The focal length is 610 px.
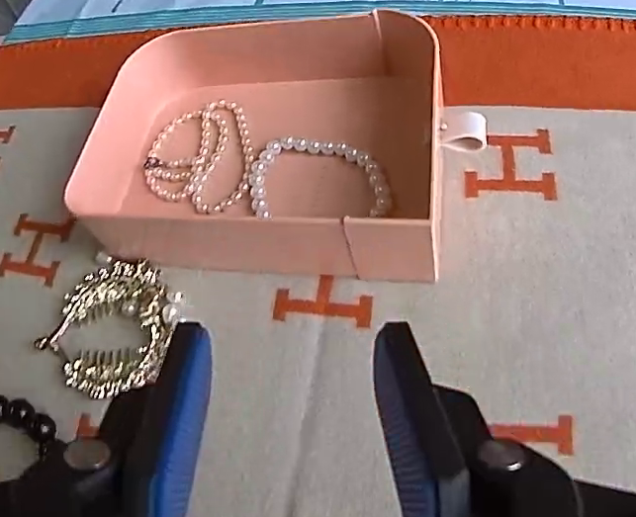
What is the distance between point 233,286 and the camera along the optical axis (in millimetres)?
284

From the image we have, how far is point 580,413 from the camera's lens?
0.22 m

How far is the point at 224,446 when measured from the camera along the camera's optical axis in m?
0.25

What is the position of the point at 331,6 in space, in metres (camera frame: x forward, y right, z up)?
(0.375, 0.010, 0.166)

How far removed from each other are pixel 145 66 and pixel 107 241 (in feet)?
0.36

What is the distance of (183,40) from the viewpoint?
0.32 m

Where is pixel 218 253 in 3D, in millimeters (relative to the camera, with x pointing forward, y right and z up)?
(274, -45, 2)

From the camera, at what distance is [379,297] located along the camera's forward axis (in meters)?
0.27

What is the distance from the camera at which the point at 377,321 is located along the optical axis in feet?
0.86

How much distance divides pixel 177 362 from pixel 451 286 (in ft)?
0.58

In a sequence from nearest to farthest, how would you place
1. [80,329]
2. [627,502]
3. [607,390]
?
[627,502] < [607,390] < [80,329]

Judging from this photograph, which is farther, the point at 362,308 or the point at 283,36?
the point at 283,36

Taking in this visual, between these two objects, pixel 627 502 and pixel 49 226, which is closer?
pixel 627 502

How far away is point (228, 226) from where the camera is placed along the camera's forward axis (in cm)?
25.0

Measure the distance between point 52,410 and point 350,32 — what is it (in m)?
0.25

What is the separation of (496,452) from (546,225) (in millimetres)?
204

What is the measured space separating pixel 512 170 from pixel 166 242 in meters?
0.17

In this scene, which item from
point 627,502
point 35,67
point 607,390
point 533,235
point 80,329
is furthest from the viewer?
point 35,67

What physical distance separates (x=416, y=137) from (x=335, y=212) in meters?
0.06

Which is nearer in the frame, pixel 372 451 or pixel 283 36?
pixel 372 451

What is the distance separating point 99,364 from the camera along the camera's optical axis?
0.27m

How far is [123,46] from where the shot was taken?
39.7 centimetres

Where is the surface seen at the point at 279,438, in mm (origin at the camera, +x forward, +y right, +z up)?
(244, -15, -75)
